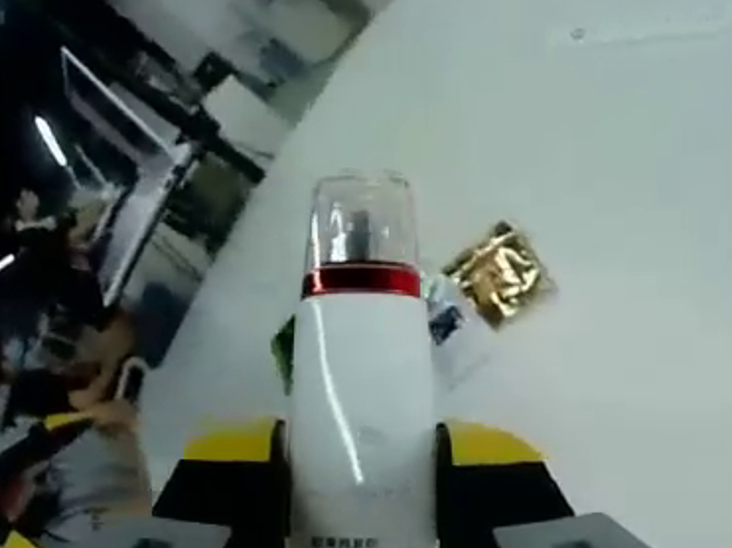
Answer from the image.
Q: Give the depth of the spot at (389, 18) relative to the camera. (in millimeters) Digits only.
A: 678
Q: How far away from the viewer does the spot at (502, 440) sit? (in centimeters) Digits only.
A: 9.5
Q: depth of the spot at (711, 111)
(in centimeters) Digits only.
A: 17.9
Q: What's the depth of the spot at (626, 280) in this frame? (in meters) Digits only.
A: 0.188
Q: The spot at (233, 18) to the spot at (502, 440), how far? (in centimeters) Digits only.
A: 453.5
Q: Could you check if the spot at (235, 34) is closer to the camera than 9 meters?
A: yes
